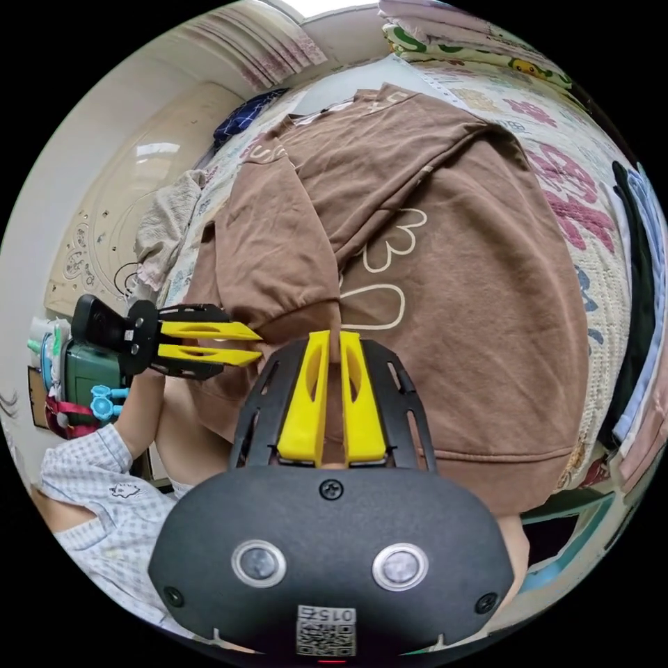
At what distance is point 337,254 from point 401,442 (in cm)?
20.2

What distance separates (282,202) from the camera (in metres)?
0.28

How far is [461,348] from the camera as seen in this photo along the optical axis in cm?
15.3

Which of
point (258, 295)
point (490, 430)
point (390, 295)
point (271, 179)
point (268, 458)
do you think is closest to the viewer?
point (268, 458)

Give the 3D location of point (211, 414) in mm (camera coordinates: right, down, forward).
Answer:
(-219, 133, 307)

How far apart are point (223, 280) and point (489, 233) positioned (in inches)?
14.89

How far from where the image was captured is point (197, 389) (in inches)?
13.15

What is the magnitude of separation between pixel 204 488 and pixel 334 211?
294 mm

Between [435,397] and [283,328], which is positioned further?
[283,328]

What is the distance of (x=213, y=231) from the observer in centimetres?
43.5

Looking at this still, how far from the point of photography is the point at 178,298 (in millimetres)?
509

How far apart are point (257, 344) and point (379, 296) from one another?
0.16 meters

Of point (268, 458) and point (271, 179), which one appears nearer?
point (268, 458)

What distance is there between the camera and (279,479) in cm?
4.7

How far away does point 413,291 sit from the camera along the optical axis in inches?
7.09

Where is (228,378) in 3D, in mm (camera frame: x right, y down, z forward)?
(-160, 57, 281)

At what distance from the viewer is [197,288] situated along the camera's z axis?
16.34 inches

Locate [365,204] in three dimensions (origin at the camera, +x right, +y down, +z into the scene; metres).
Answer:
(0.041, -0.163, 0.201)

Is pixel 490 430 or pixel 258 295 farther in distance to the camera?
pixel 258 295

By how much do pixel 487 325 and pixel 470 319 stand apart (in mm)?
17

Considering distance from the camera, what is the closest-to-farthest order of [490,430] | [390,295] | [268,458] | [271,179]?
[268,458], [490,430], [390,295], [271,179]

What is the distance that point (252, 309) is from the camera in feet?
0.79

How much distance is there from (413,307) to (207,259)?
48.7 centimetres
